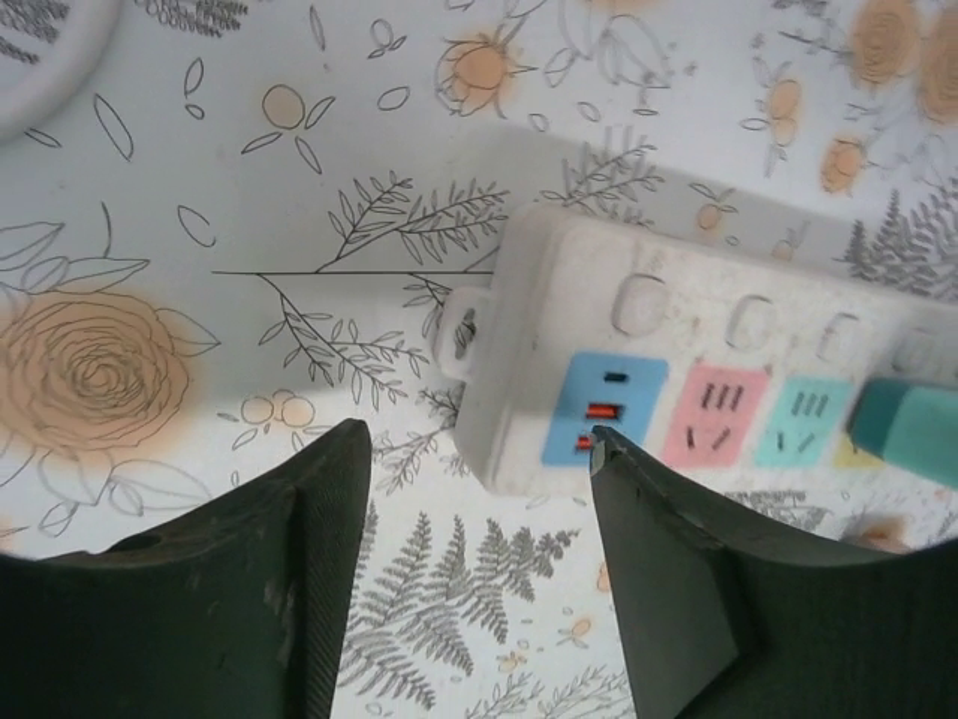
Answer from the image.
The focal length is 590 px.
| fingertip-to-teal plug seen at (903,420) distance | 15 cm. |
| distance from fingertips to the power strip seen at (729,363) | 8 cm. |
